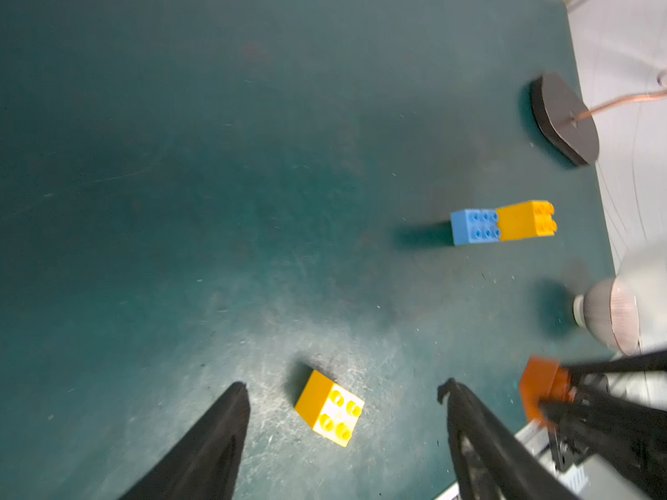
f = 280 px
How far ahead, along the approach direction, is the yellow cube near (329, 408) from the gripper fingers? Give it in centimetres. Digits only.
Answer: 6.7
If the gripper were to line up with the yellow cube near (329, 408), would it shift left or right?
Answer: left
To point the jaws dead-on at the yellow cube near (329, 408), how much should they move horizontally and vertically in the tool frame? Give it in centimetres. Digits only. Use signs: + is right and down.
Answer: [-1.2, 10.0]
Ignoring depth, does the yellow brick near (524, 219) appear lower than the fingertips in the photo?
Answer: No.
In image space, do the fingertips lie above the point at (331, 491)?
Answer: Yes.
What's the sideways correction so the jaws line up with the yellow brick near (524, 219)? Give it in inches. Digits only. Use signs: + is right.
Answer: 6.8
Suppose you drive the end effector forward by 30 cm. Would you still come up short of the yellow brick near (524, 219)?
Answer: No.
